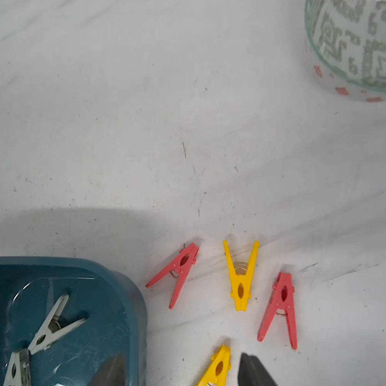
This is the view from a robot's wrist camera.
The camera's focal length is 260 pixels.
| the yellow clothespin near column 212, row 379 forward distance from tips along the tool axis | 73 mm. |
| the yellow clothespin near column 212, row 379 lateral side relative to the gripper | Right. |
